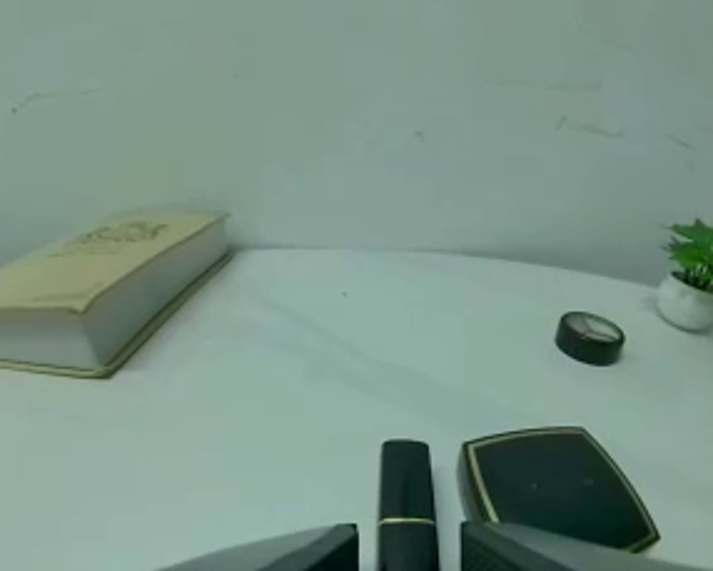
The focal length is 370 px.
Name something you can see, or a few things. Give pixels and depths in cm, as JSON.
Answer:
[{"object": "table", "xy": [125, 467], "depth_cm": 14.7}, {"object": "compact", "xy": [559, 484], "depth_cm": 11.4}, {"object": "lipstick", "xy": [407, 514], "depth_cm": 10.4}]

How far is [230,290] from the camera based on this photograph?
0.322 m

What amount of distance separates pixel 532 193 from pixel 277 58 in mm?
302

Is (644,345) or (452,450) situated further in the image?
(644,345)

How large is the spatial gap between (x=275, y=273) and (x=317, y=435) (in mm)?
212

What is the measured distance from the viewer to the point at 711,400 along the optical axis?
0.181 m

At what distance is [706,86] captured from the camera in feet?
1.119

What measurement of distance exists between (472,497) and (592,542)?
0.045 m

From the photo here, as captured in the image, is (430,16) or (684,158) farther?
(684,158)

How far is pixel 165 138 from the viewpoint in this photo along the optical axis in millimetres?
375

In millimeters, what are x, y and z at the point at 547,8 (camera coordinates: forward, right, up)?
(325, 184, 298)

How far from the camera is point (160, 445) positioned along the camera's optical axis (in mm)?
160

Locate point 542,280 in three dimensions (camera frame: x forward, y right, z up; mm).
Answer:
(364, 193, 9)

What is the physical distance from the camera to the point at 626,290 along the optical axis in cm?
35.4

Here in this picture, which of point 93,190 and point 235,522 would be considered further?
point 93,190

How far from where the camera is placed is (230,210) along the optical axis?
405mm

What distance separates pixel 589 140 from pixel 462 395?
1.182 feet

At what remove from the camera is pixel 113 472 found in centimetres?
14.4
